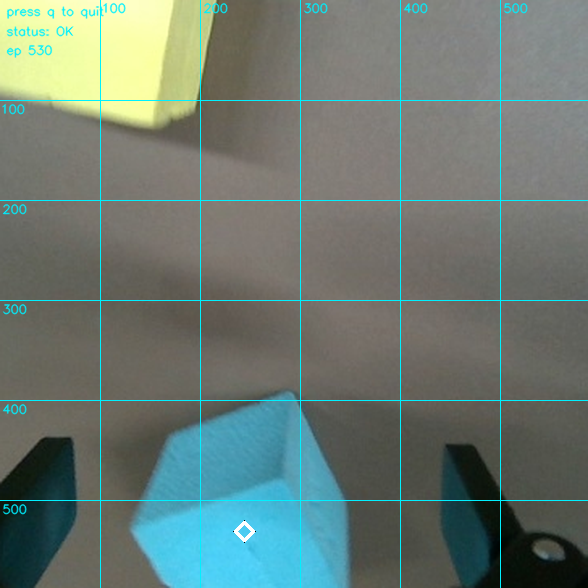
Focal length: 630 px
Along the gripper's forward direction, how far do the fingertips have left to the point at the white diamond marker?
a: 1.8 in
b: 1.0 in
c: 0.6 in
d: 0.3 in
a
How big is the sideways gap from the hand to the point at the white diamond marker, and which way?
left: 0.3 in
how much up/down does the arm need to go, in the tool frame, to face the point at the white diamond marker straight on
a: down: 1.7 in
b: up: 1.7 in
a
